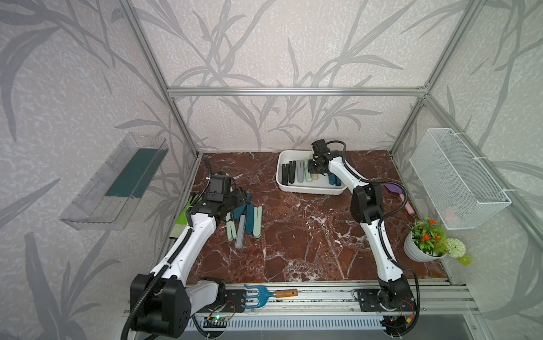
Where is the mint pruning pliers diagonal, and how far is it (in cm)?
(307, 176), 107.6 cm
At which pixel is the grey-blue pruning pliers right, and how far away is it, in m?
(300, 165), 1.137 m
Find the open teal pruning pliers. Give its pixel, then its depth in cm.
(248, 209), 96.8 cm
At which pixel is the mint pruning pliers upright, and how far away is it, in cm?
(258, 212), 95.7 cm
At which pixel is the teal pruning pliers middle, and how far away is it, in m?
(250, 208), 0.969 m
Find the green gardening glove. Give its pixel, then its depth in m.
(181, 225), 0.928 m
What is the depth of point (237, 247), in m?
0.862
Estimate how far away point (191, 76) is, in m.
0.926
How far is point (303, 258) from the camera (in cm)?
84.8
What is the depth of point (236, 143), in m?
1.226
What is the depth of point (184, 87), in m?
0.956
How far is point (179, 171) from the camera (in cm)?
111.7
